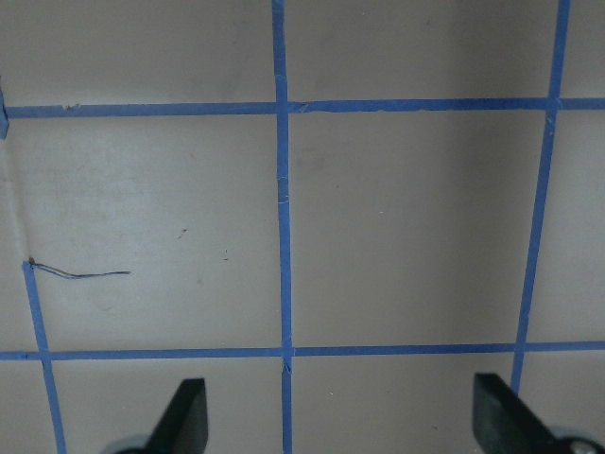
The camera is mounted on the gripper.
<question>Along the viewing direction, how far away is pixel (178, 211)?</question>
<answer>around 41.0 cm</answer>
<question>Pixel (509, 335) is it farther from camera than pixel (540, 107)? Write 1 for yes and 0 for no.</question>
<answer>1</answer>
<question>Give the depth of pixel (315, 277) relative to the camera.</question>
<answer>around 42.9 cm</answer>
